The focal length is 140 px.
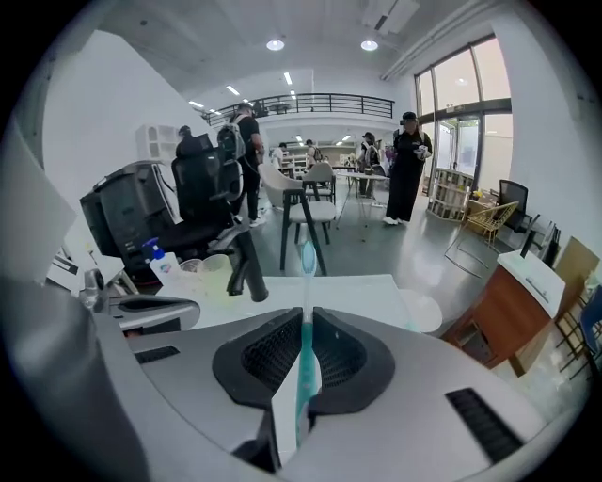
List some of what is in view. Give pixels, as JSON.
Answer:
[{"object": "teal toothbrush", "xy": [306, 281]}]

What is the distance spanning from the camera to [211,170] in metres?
0.97

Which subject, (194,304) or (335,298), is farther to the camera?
(335,298)

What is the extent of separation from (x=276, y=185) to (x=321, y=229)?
36.54 inches

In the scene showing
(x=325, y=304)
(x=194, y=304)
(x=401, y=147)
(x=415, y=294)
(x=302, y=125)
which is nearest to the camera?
(x=194, y=304)

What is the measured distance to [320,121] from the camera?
4319mm

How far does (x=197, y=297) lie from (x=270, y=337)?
0.36m

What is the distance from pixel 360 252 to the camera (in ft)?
4.21

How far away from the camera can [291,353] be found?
81mm

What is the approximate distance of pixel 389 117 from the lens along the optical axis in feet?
12.91

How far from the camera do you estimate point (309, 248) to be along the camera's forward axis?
0.448ft

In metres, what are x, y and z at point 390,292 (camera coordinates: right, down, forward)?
(0.205, 0.129, 0.314)

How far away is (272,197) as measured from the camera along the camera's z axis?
873 millimetres

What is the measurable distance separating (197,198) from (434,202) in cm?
357.5

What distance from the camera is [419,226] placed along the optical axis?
1762 mm

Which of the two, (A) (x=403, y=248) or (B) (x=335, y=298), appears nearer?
(B) (x=335, y=298)

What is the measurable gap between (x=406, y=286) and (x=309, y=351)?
1.08m

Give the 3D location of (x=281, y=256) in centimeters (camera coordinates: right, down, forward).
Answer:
(-19.7, 12.1, 104.9)
